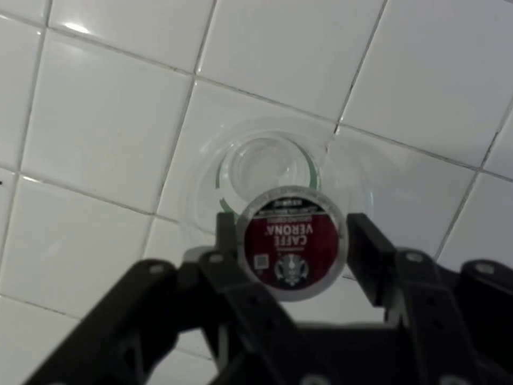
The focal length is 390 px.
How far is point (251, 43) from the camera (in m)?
0.282
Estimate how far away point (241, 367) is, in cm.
8.4
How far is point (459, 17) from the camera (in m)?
0.271
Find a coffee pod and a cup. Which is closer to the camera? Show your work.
Coffee pod: pixel (290, 243), depth: about 17.0 cm
Cup: pixel (262, 161), depth: about 30.1 cm
Depths: 17.0 < 30.1
Closer to the camera: coffee pod
